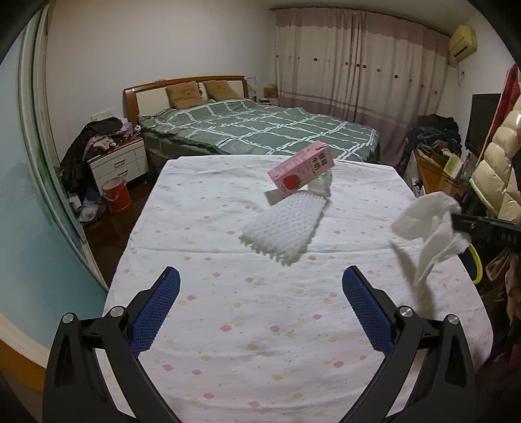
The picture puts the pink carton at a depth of 355 millimeters.
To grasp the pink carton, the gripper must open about 59 millimeters.
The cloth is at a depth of 187 millimeters.
